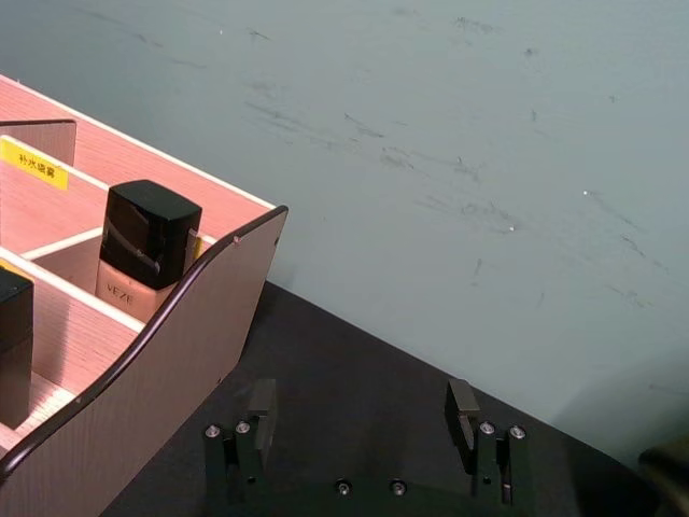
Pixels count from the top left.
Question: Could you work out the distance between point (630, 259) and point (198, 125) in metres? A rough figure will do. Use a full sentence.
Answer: The vector from point (630, 259) to point (198, 125) has a length of 0.41 metres.

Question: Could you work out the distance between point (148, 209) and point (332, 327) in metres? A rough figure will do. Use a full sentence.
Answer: The vector from point (148, 209) to point (332, 327) has a length of 0.25 metres.

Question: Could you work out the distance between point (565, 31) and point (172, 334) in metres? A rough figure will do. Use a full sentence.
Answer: The vector from point (565, 31) to point (172, 334) has a length of 0.34 metres.

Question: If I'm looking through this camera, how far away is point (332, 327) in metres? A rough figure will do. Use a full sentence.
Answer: Measured from the camera, point (332, 327) is 0.42 metres away.

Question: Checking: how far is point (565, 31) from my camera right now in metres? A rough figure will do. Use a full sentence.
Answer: Relative to the camera, point (565, 31) sits at a depth of 0.31 metres.

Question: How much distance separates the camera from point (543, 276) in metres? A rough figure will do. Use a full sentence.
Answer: The range from the camera to point (543, 276) is 0.37 metres.

